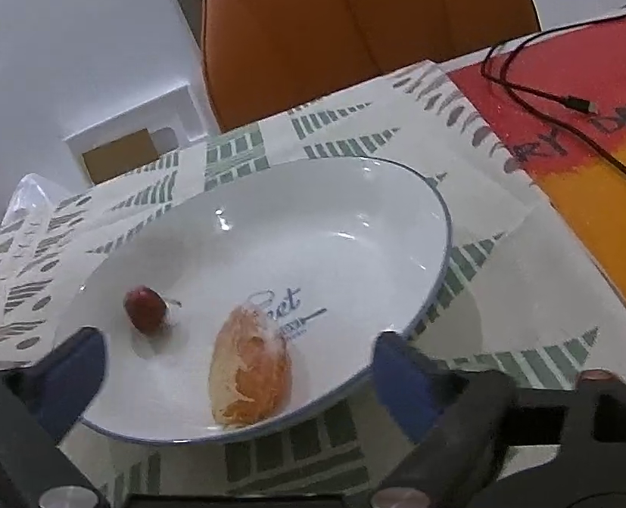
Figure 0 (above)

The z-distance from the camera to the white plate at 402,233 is 28 centimeters.
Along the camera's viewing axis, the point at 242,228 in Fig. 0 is 34 centimeters out.
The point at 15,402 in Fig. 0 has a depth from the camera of 8 centimeters.
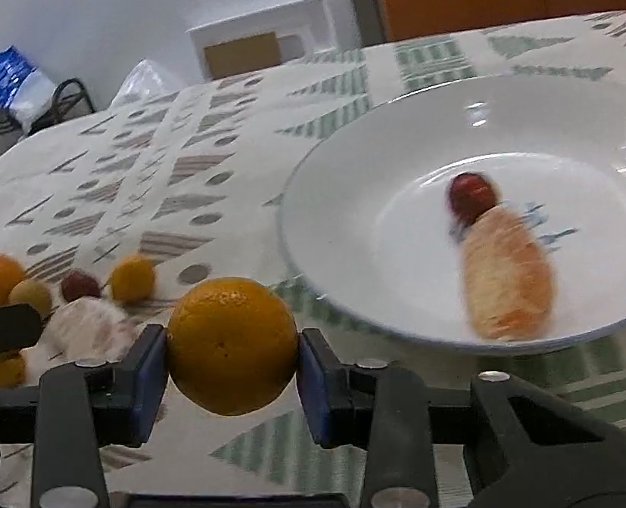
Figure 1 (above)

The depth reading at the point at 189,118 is 49 centimeters.
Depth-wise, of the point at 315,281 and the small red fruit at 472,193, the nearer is the point at 315,281.
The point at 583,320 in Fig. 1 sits 19 centimeters from the camera.
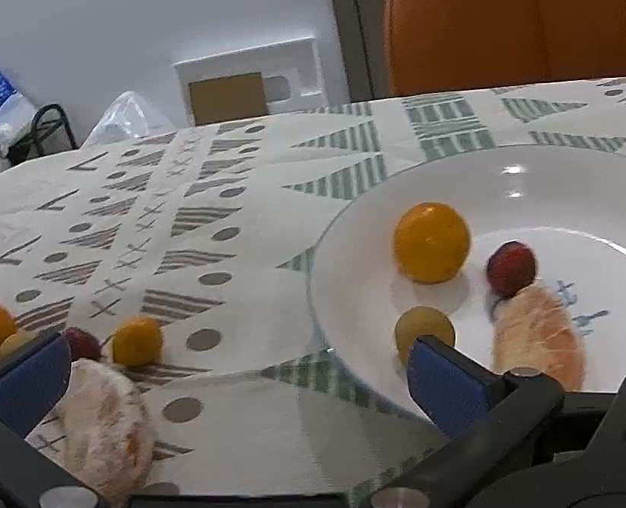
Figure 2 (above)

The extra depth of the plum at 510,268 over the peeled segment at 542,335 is 4 centimeters.
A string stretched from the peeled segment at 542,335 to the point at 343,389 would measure 9 centimeters.
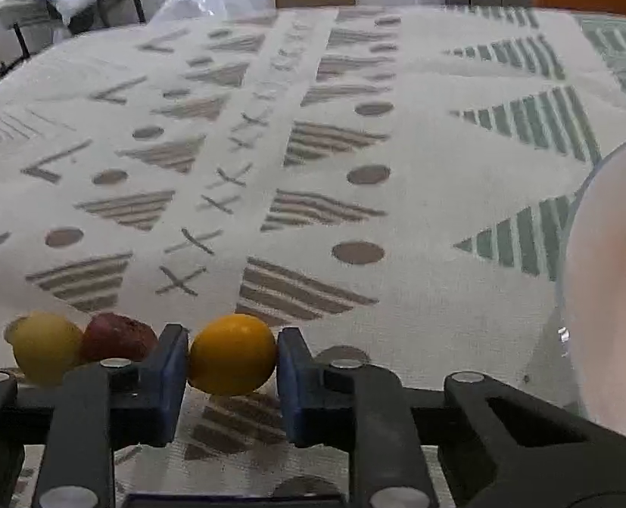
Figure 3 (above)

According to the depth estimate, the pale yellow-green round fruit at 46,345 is 17 centimeters from the camera.
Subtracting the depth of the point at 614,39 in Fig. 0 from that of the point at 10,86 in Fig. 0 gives 117 centimeters.
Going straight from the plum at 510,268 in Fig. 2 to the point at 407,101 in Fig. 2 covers 30 centimeters.
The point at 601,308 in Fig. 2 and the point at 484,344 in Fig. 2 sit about 6 centimeters from each other.
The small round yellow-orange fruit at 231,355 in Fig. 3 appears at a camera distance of 14 centimeters.
